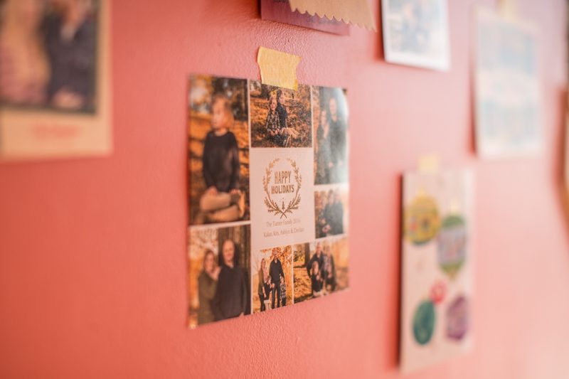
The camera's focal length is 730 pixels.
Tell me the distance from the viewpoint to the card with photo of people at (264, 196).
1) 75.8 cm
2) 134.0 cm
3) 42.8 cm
3
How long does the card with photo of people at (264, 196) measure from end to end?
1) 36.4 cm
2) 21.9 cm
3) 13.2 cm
3
